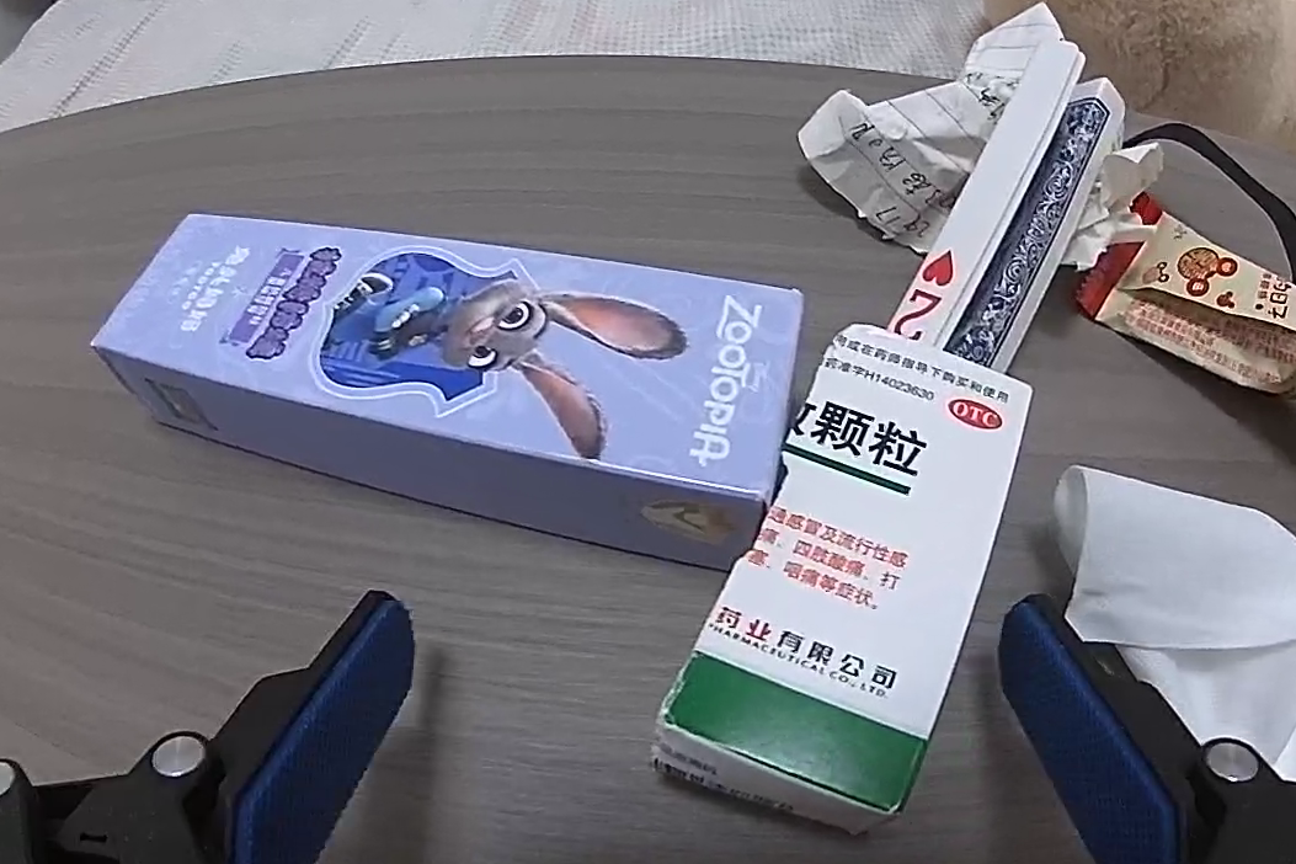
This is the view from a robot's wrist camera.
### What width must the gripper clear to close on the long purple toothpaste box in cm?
5.1cm.

